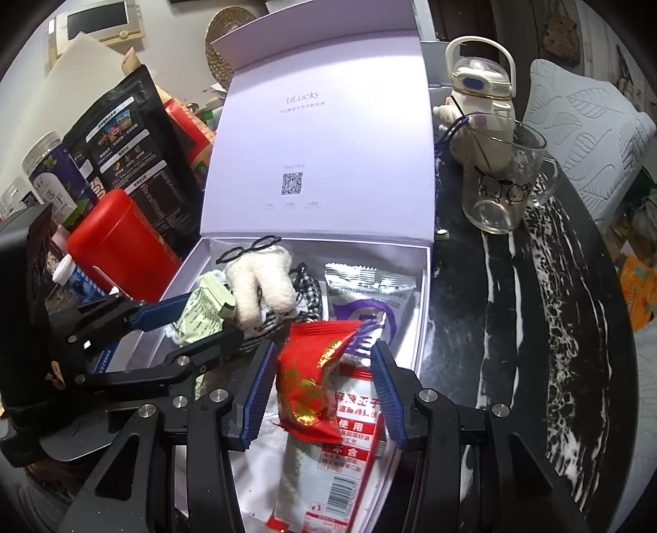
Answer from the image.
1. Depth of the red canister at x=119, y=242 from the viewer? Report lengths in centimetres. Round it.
19 centimetres.
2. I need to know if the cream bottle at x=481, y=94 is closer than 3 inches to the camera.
No.
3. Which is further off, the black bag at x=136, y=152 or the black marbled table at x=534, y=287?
The black bag.
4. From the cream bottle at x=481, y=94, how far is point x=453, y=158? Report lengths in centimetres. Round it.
12 centimetres.
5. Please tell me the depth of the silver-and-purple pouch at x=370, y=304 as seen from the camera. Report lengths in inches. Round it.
6 inches.
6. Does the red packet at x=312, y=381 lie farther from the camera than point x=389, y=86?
No.
